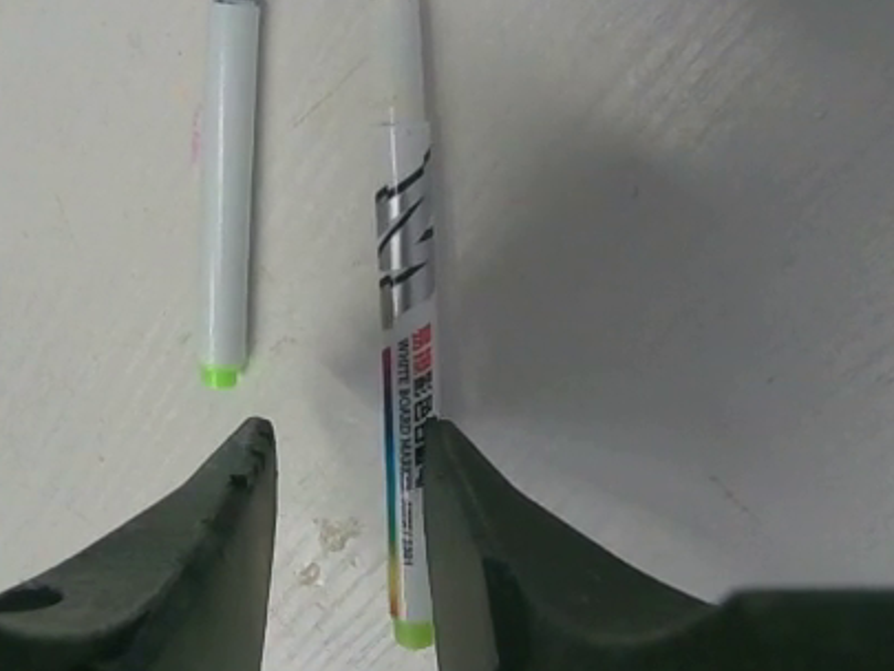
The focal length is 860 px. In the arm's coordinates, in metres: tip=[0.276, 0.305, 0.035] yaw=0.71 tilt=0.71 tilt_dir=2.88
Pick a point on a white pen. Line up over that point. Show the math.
White pen: pixel (235, 14)
Where the gripper would land: (374, 416)
Error right in the image: about -0.026 m
Error up in the image: about 0.070 m
Image right, in the arm's axes = (cos(yaw), sin(yaw)) = (cos(0.71), sin(0.71)) = (0.758, 0.652)
Image up, in the arm's axes = (-sin(yaw), cos(yaw)) = (-0.652, 0.758)
Move = error right * image right + error up * image up = -0.026 * (0.758, 0.652) + 0.070 * (-0.652, 0.758) = (-0.065, 0.036) m
Target = tip + move = (0.276, 0.305) + (-0.065, 0.036) = (0.211, 0.341) m
Distance to move = sqrt((-0.065)^2 + 0.036^2) = 0.074 m
Already lined up (within 0.02 m)? 0.074 >= 0.02, so no
